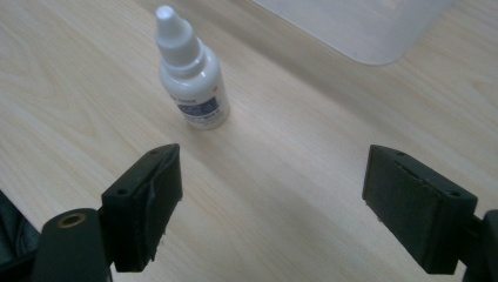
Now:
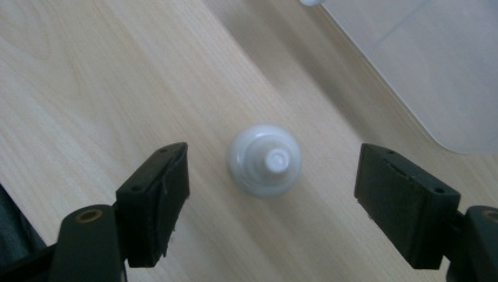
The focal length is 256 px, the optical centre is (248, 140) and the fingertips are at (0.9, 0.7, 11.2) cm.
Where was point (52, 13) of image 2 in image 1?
[32, 43]
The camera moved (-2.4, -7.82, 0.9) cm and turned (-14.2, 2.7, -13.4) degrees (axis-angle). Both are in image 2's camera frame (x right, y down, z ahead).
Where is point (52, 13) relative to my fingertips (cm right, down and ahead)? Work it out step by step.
In image 1: (32, 43)
Lens distortion: small
With the camera's turn undone = (32, 43) rotated by (14.2, -2.7, 13.4) degrees = (13, -109)
Disparity in y = -109 - 13 = -122 px
Pixels from centre = -109 - 140 = -249 px
Depth = (focal length * move down - pixels from centre * move ahead) / disparity = (256 * (-7.82) - (-249) * 0.9) / (-122) = (-2001.92 - (-224.1)) / (-122) = -1777.82 / (-122) = 14.6 cm
Right of the camera = (x - centre x) * depth / focal length = (52 - 248) * 14.6 / 256 = -11.2 cm
Down from the camera = (y - centre y) * depth / focal length = (13 - 140) * 14.6 / 256 = -7.2 cm
From the fingertips = (right, down, depth) - fingertips = (-11.2, -7.2, 14.6) - (0.9, 0.7, 11.2) = (-12.1, -7.9, 3.4) cm
If I closed now, would that point be between the fingertips? no
